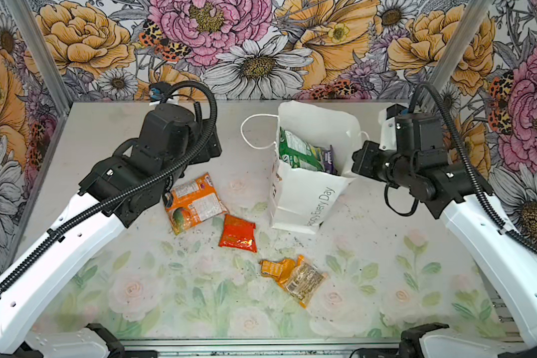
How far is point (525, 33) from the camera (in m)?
0.87
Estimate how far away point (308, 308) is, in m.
0.83
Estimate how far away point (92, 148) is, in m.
1.11
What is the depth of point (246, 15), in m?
1.03
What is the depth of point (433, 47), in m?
1.12
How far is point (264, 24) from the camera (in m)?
1.05
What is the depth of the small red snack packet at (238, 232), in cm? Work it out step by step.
True size ~ 9.2 cm
Opposite edges: (220, 230), (257, 235)
Size in the image = sqrt((257 - 220)**2 + (235 - 230)**2) = 37 px
Focal length ~ 380 px
Distance = focal length * true size / size in the image = 380 * 9.2 / 37 = 94.5 cm
